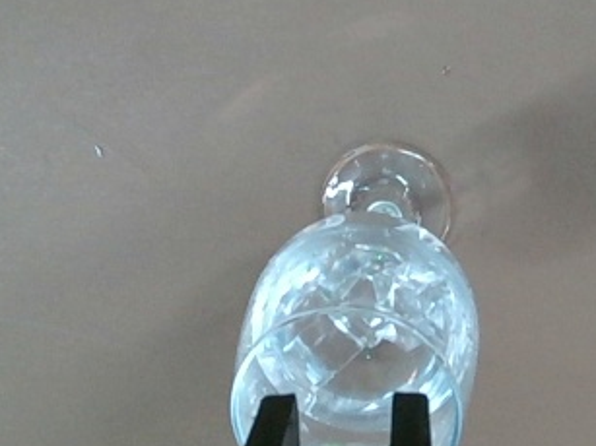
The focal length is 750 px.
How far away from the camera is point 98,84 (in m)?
0.404

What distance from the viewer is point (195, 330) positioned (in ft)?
1.437

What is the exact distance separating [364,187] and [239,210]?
0.068 m

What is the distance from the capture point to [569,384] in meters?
0.407

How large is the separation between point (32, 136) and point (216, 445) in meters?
0.204

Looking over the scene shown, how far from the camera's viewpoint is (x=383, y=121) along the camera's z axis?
38.1cm

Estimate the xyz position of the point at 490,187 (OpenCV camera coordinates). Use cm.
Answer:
(10.0, -1.9, 38.1)

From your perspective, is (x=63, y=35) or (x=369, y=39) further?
(x=63, y=35)

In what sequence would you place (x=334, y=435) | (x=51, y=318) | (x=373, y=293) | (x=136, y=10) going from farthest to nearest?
(x=51, y=318)
(x=136, y=10)
(x=373, y=293)
(x=334, y=435)

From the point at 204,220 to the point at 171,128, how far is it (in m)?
0.052

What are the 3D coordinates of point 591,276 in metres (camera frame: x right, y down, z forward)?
(0.155, 0.029, 0.386)

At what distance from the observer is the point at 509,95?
14.37 inches

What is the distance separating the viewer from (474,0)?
354 mm

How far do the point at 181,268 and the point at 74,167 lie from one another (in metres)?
0.079

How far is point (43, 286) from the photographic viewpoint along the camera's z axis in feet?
1.464

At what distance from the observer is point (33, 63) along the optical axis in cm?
40.7

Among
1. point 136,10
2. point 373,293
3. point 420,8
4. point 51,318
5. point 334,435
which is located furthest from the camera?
point 51,318

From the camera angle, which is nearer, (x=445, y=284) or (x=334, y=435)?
(x=334, y=435)

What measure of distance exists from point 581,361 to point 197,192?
0.747 ft

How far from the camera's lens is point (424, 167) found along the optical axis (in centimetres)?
38.4

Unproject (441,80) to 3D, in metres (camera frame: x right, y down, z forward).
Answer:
(0.072, -0.072, 0.369)

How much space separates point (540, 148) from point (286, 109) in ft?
0.433

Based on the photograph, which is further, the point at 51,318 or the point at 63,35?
the point at 51,318
